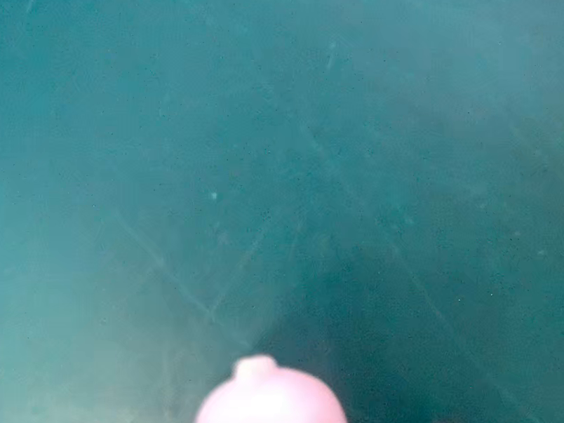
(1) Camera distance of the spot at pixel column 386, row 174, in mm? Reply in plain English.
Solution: The spot at pixel column 386, row 174 lies at roughly 107 mm from the camera.
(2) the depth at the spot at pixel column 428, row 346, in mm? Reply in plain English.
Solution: The distance from the camera to the spot at pixel column 428, row 346 is 103 mm.
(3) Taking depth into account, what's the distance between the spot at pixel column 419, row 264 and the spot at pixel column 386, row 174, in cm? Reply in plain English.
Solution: The actual distance between the spot at pixel column 419, row 264 and the spot at pixel column 386, row 174 is close to 2.0 cm.
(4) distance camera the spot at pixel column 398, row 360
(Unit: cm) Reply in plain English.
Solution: Looking through the camera, the spot at pixel column 398, row 360 is about 10.3 cm away.
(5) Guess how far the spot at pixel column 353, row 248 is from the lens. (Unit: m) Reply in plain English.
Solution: In this image, the depth of the spot at pixel column 353, row 248 is roughly 0.106 m.
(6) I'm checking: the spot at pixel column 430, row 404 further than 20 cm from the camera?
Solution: No.
